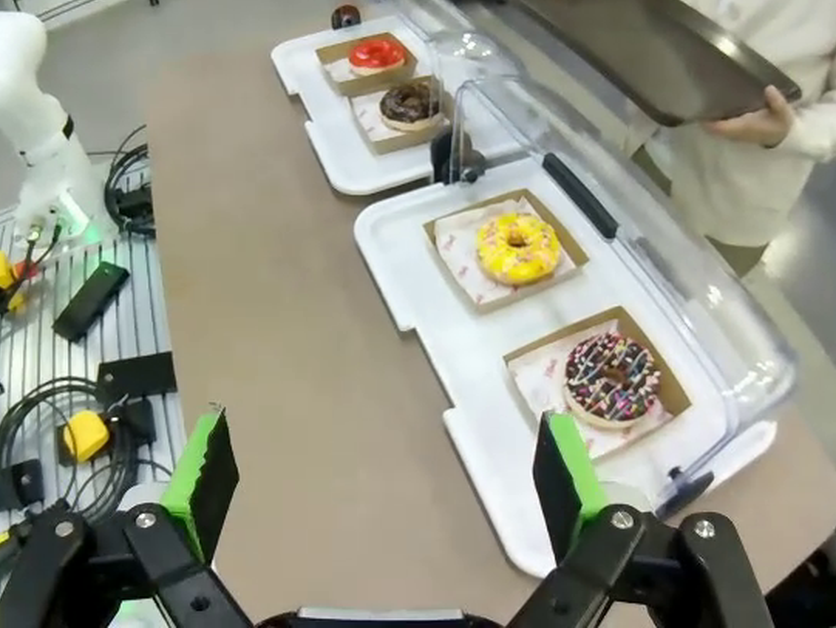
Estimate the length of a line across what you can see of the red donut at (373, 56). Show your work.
True size ≈ 9.0 cm
Edge pixels: (349, 62), (402, 49)
Apparent size = sqrt((402 - 349)^2 + (62 - 49)^2) = 55 px
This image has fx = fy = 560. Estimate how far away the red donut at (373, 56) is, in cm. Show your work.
Depth = focal length * true size / apparent size = 560 * 9.0 / 55 = 91.6 cm
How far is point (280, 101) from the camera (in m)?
0.885
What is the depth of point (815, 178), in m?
1.831
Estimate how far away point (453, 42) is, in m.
0.605
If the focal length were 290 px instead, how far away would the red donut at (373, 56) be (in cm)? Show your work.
Depth = focal length * true size / apparent size = 290 * 9.0 / 55 = 47.5 cm
